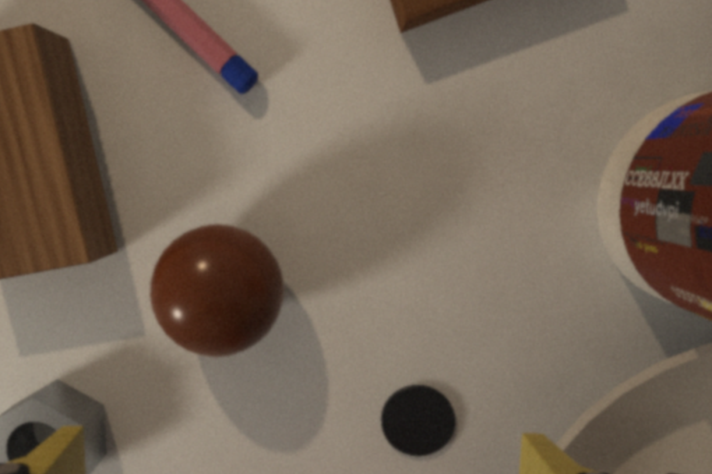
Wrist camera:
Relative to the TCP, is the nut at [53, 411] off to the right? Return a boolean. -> False
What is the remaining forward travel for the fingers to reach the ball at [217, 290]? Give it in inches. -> About 1.0in
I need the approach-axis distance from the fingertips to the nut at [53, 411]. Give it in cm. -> About 5.0cm
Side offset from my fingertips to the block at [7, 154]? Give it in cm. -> 8.7cm left
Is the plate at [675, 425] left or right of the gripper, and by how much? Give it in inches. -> 4.7in right
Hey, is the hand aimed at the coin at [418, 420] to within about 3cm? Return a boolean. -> False
